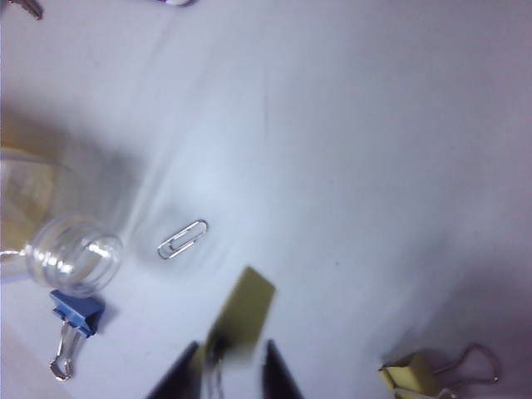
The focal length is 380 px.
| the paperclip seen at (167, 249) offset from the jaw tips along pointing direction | 0.08 metres |
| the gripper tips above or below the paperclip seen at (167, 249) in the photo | below |
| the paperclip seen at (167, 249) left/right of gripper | left |
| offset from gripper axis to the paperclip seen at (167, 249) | left: 0.04 metres, then down: 0.03 metres |
